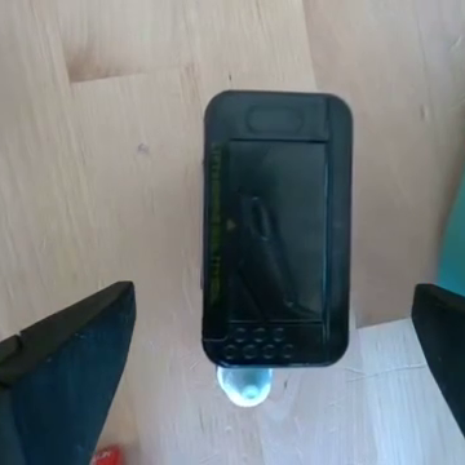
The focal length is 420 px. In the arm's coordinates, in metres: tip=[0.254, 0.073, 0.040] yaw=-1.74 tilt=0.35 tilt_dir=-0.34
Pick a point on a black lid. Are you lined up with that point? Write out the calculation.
Black lid: at (278, 226)
Spot straight below the gripper: (280, 301)
Error right in the image ~ -0.005 m
Error up in the image ~ 0.021 m
Image right, in the arm's axes = (cos(yaw), sin(yaw)) = (cos(-1.74), sin(-1.74)) = (-0.168, -0.986)
Image up, in the arm's axes = (-sin(yaw), cos(yaw)) = (0.986, -0.168)
Move = error right * image right + error up * image up = -0.005 * (-0.168, -0.986) + 0.021 * (0.986, -0.168) = (0.022, 0.001) m
New position = tip + move = (0.254, 0.073) + (0.022, 0.001) = (0.276, 0.074) m
Length of the move = sqrt(0.022**2 + 0.001**2) = 0.022 m
Lined up (within 0.02 m)? 0.022 >= 0.02, so no
